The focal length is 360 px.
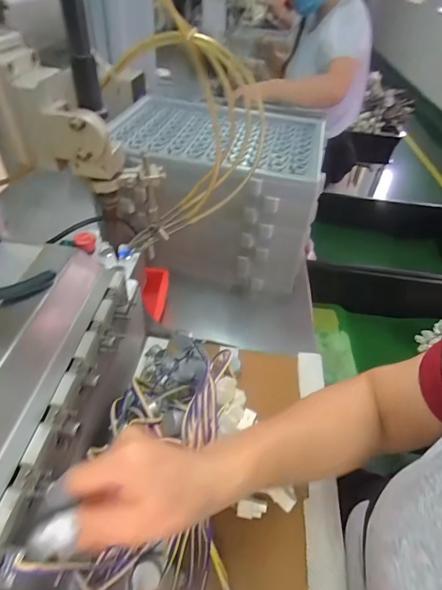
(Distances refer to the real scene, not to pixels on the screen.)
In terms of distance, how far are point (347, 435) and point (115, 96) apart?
923 mm

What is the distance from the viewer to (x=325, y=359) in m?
0.92

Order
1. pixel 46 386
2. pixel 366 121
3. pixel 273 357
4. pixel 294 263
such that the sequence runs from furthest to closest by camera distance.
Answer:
1. pixel 366 121
2. pixel 294 263
3. pixel 273 357
4. pixel 46 386

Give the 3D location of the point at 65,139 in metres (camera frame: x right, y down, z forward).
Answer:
(-0.105, -0.104, 0.240)

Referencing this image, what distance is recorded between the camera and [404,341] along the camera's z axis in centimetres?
101.8

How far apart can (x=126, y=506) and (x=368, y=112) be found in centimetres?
226.4

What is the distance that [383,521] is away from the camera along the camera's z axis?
0.25 m

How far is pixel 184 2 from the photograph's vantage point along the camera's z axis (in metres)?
1.23

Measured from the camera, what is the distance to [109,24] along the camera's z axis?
3.182 feet

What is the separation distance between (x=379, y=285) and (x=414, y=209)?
0.44m

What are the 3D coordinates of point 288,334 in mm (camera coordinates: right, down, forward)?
(150, 89, 794)

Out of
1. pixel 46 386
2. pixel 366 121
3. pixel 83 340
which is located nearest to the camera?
pixel 46 386

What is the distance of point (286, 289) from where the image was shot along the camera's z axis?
0.71m

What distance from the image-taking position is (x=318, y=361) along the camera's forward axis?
1.686 feet

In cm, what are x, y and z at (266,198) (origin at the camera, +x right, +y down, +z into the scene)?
(7.2, -15.5, 56.9)

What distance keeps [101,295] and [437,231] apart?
1.34m

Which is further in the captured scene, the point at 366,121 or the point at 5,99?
the point at 366,121

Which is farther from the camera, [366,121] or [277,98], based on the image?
[366,121]

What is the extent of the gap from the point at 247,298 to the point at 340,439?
1.498ft

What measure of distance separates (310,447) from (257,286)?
1.429ft

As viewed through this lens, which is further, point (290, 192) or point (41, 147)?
point (290, 192)

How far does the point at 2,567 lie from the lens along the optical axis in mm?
207

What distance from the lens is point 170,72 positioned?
1027mm
